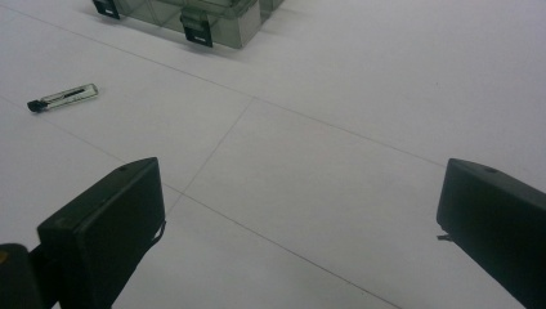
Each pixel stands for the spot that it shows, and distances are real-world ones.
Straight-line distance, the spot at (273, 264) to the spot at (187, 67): 18.1 cm.
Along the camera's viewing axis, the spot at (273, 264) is 15.6 cm out.
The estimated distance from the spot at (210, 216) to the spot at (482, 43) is 26.8 cm.
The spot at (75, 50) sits 26.9 cm from the camera.
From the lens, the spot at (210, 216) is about 17.3 cm away.
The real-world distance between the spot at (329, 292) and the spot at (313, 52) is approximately 19.2 cm.
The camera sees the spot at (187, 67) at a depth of 24.6 cm.
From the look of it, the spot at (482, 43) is 24.1 cm from the camera.
